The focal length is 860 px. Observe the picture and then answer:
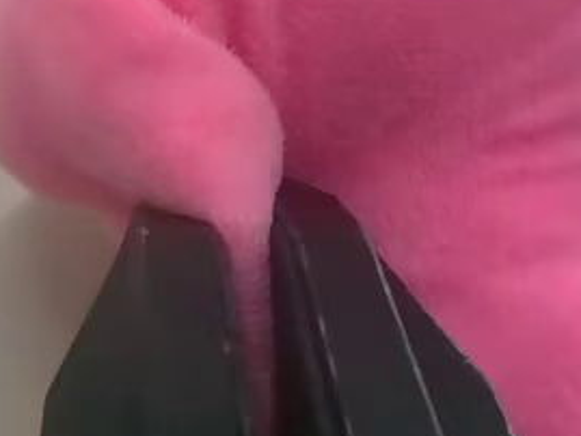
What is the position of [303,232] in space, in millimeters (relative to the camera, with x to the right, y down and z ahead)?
(1, 1, 80)

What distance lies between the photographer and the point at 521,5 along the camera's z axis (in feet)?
0.31

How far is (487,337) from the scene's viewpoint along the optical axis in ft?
0.32

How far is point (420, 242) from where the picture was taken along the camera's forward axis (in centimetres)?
9.8

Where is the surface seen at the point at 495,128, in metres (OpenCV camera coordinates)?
(0.022, -0.010, 0.098)

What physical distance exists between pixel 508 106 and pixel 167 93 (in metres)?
0.04

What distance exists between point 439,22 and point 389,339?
38mm

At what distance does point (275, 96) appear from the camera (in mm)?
92

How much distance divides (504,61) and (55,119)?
49 mm

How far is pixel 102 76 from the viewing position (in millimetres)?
82

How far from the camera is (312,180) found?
0.322ft

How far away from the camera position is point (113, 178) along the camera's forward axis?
0.09 meters

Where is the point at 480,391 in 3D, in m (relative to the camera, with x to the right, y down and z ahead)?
(0.014, 0.013, 0.069)

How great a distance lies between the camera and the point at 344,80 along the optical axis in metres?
0.09

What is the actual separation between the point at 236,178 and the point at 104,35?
0.063 ft

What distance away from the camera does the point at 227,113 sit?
8.3 centimetres
